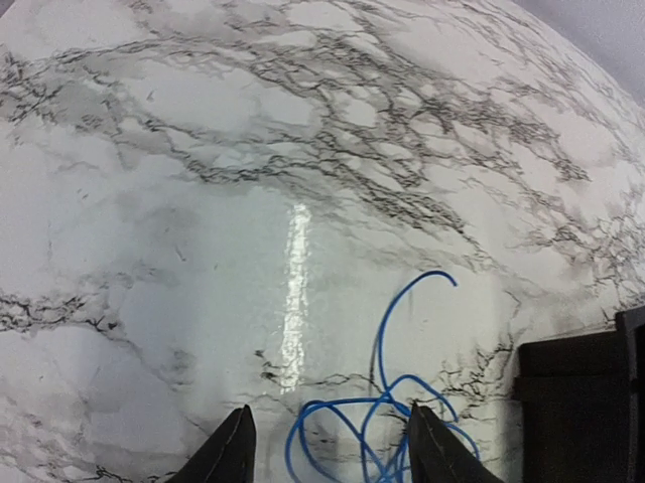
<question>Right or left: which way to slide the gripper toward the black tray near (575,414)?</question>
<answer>I'd say right.</answer>
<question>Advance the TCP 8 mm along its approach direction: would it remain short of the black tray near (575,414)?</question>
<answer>Yes.</answer>
